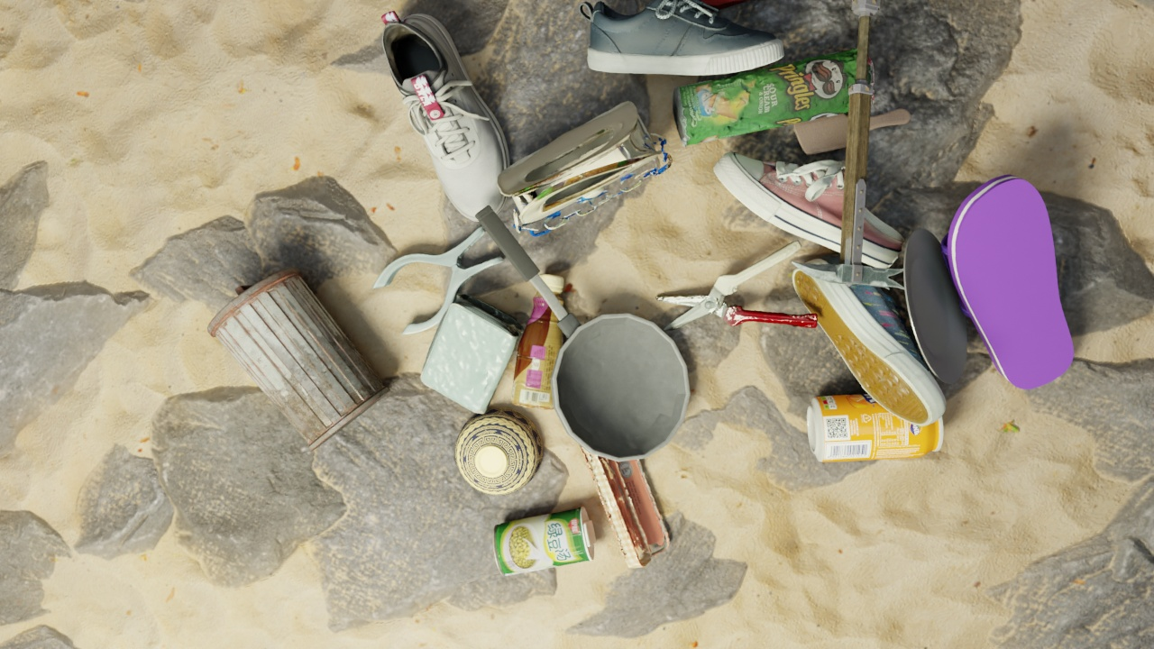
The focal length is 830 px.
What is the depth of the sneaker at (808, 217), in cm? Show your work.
Opposite edges: (715, 164), (904, 241)
Actual size across the line of sight ≈ 23.6 cm
Size in the image = sqrt((904 - 715)^2 + (241 - 164)^2) = 204 px
Distance from the camera = focal length * actual size / size in the image = 830 * 23.6 / 204 = 96.0 cm
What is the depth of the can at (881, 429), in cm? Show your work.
Opposite edges: (807, 429), (943, 425)
Actual size across the line of sight ≈ 16.3 cm
Size in the image = sqrt((943 - 807)^2 + (429 - 425)^2) = 136 px
Distance from the camera = focal length * actual size / size in the image = 830 * 16.3 / 136 = 99.5 cm
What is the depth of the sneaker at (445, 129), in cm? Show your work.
Opposite edges: (404, 18), (498, 211)
Actual size across the line of sight ≈ 25.3 cm
Size in the image = sqrt((498 - 404)^2 + (211 - 18)^2) = 215 px
Distance from the camera = focal length * actual size / size in the image = 830 * 25.3 / 215 = 97.7 cm
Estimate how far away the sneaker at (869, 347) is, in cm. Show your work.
Opposite edges: (796, 268), (940, 418)
Actual size across the line of sight ≈ 24.1 cm
Size in the image = sqrt((940 - 796)^2 + (418 - 268)^2) = 208 px
Distance from the camera = focal length * actual size / size in the image = 830 * 24.1 / 208 = 96.2 cm
